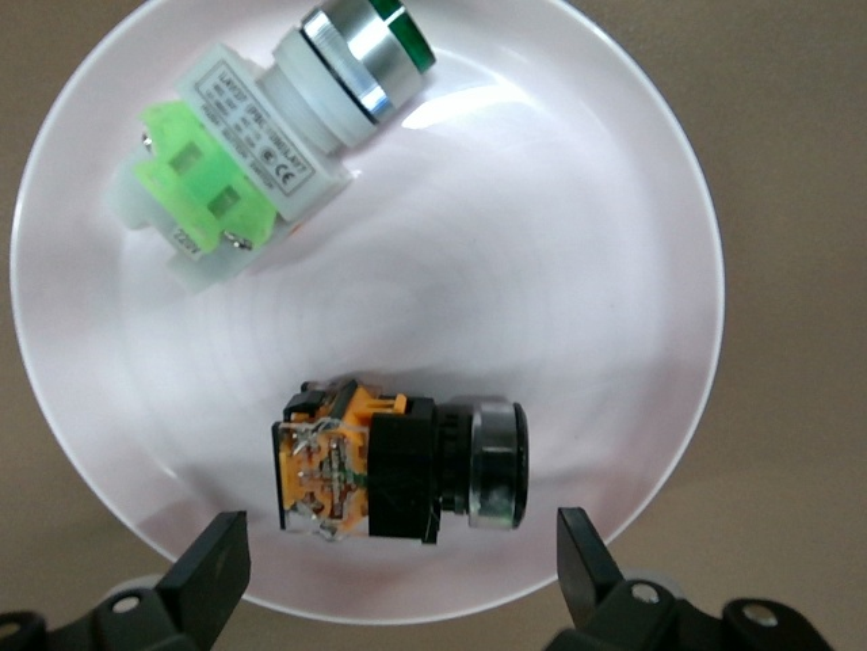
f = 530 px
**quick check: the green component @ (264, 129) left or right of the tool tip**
left

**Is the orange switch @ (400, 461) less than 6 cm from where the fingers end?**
yes

